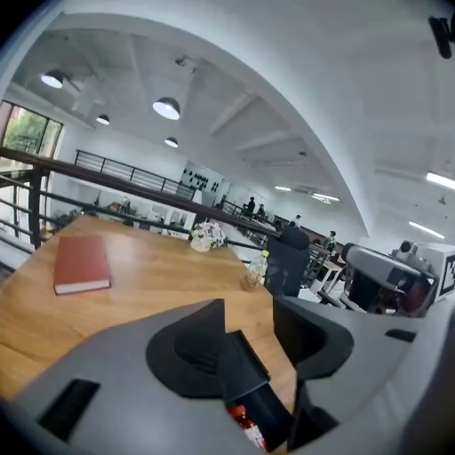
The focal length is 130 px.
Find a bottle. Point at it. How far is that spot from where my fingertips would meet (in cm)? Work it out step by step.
Where the fingertips would meet: at (255, 291), depth ≈ 11.0 cm
Bottle: at (251, 282), depth ≈ 59.1 cm
Forward = object depth - fingertip depth = 59.1 - 11.0 = 48.1 cm
Right of the fingertips ≈ 1.6 cm
Down from the fingertips ≈ 18.9 cm
Total distance = √(forward² + right² + down²) = √(48.1² + 1.6² + 18.9²) = 51.7 cm
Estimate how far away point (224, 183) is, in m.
6.881
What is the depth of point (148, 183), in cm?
503.7
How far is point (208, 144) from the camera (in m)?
5.412
